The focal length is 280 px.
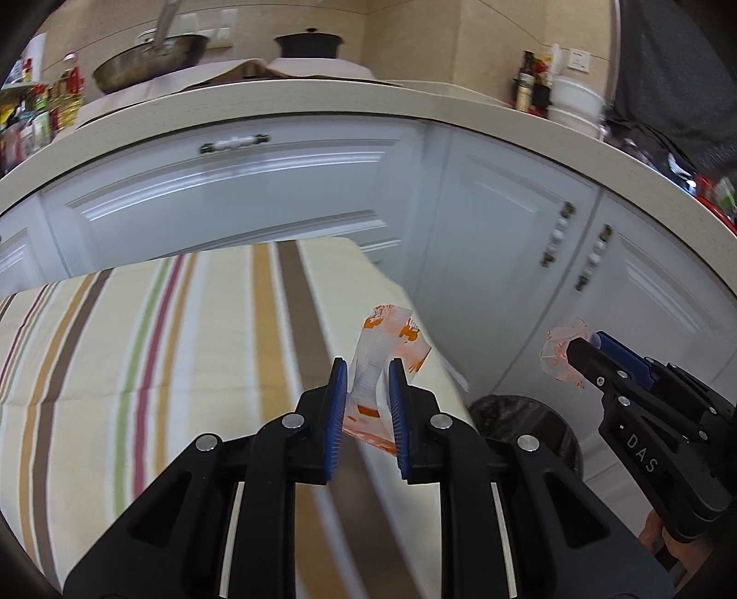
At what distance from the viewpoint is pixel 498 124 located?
38.9 cm

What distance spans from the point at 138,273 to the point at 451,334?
27.14 inches

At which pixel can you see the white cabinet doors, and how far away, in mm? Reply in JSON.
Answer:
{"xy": [502, 258], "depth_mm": 509}

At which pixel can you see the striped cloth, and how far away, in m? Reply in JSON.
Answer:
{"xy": [138, 350], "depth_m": 0.197}

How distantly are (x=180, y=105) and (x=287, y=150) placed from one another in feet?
0.702

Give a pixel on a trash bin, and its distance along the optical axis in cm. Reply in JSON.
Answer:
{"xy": [530, 415], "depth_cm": 44.4}

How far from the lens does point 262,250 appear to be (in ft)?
1.112

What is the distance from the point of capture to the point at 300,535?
118 mm

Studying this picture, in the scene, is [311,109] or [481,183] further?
[481,183]

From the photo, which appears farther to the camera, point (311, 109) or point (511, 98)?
point (511, 98)

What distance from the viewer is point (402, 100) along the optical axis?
460mm

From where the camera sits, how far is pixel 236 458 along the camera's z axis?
0.211 feet

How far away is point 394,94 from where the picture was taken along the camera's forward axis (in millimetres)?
442

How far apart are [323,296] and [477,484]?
0.246 metres

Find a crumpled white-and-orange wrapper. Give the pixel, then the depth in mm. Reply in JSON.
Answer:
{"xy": [385, 343], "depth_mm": 118}

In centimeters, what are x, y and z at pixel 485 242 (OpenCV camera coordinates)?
(23.6, -11.3, 53.6)

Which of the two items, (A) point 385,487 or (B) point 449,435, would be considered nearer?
(B) point 449,435

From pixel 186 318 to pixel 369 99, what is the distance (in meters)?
0.466

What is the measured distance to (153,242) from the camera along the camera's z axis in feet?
1.295

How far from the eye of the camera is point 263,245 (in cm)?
34.7

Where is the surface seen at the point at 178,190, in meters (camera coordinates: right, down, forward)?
(-0.320, -0.181, 0.373)
